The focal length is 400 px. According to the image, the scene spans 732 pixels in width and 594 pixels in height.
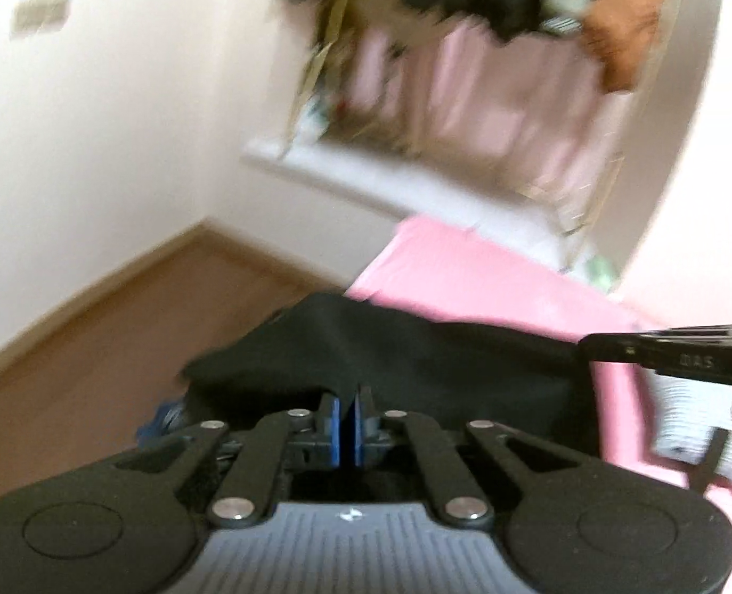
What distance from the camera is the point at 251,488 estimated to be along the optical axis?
68mm

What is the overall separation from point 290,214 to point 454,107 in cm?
90.0

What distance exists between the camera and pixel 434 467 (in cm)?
7.8

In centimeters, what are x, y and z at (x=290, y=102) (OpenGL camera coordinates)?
(-28.6, 74.4, -138.9)

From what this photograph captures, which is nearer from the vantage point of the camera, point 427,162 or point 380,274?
point 380,274

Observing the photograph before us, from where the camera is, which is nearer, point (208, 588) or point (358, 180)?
point (208, 588)

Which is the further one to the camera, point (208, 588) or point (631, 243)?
point (631, 243)

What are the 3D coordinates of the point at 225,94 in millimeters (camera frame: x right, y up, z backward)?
(-506, 745, -1268)

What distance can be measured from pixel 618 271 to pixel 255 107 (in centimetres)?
138.4

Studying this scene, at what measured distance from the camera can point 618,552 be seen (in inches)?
1.74

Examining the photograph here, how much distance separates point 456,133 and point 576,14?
1012mm

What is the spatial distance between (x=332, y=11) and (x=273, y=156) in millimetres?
603

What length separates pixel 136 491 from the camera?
0.196 ft

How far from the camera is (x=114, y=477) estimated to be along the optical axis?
0.06 metres

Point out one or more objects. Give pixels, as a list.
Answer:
- brown wooden floor [91, 332]
- black fabric garment [411, 353]

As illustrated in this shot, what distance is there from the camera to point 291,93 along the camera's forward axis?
1.37 metres

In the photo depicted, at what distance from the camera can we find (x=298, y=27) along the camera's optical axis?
1196 millimetres

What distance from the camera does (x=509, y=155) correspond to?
5.462ft
